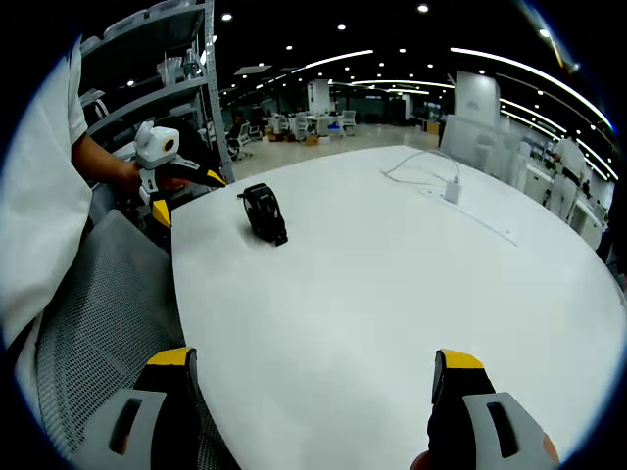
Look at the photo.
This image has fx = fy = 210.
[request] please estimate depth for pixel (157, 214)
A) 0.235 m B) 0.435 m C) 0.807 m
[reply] A) 0.235 m
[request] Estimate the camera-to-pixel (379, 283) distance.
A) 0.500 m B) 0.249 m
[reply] B) 0.249 m
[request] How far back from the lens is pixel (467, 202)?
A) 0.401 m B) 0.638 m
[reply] A) 0.401 m
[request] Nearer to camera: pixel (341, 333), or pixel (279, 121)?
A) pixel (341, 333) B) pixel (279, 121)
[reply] A) pixel (341, 333)
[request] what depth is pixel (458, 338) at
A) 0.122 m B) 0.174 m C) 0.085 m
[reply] B) 0.174 m
